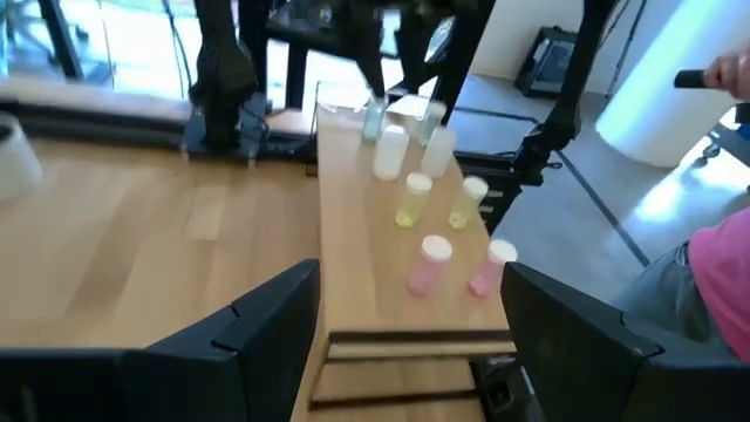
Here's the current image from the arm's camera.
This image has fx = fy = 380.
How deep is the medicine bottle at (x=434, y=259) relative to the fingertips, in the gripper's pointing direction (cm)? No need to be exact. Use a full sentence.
The along-axis distance from the fingertips to the medicine bottle at (x=434, y=259) works out to 19 cm.
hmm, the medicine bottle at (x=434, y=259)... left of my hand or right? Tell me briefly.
The medicine bottle at (x=434, y=259) lies to the gripper's right.
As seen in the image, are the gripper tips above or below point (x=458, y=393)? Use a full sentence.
The gripper tips appear above point (x=458, y=393) in the image.
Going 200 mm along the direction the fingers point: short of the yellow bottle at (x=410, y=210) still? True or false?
true
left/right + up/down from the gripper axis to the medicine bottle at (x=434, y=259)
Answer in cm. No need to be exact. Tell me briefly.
Move 4 cm to the right and 9 cm down.
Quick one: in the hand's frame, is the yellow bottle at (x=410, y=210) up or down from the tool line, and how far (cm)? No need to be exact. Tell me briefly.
The gripper should go 8 cm down.
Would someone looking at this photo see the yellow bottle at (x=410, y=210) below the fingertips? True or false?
False.
